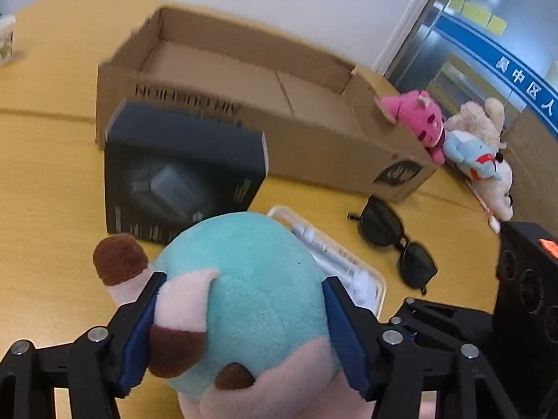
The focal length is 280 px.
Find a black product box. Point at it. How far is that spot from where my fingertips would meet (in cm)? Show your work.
Where the fingertips would meet: at (244, 277), depth ≈ 13.1 cm
Black product box: at (179, 179), depth ≈ 16.5 cm
Forward = object depth - fingertip depth = 16.5 - 13.1 = 3.4 cm
Right of the fingertips ≈ -3.9 cm
Down from the fingertips ≈ -4.9 cm
Straight-line distance = √(forward² + right² + down²) = √(3.4² + (-3.9)² + (-4.9)²) = 7.1 cm
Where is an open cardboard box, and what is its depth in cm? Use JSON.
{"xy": [290, 147], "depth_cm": 27.5}
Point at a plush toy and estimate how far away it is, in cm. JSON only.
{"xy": [258, 290], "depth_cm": 9.8}
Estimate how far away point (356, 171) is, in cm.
31.2
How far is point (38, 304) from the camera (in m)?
0.150
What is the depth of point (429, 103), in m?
0.536
